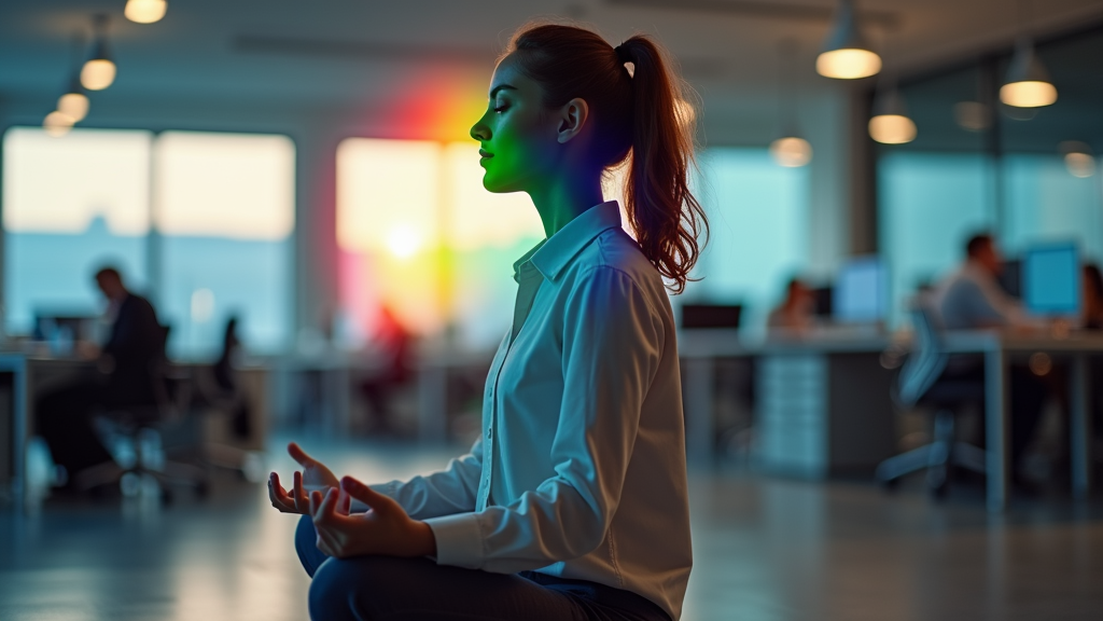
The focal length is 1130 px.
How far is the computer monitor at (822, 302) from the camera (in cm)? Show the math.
Endpoints: (829, 284), (829, 317)
Real size ≈ 25.1 cm
Size in pixels = 317 − 284 = 33 px
Depth = focal length × real size / size in pixels = 1130 × 25.1 / 33 = 859.5 cm
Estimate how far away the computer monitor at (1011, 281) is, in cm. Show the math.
Endpoints: (1014, 258), (1014, 298)
Real size ≈ 25.5 cm
Size in pixels = 298 − 258 = 40 px
Depth = focal length × real size / size in pixels = 1130 × 25.5 / 40 = 720.4 cm
